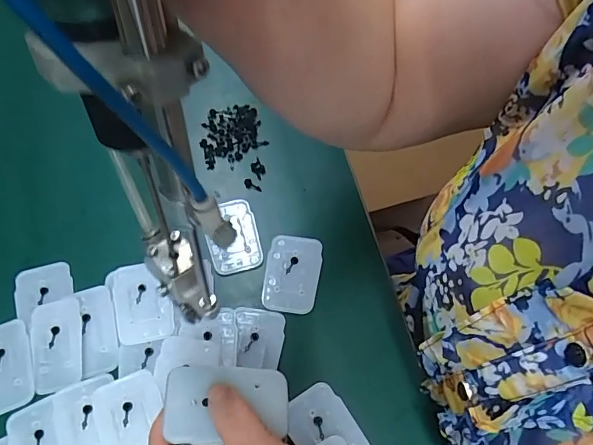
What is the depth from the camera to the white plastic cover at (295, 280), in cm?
38.8
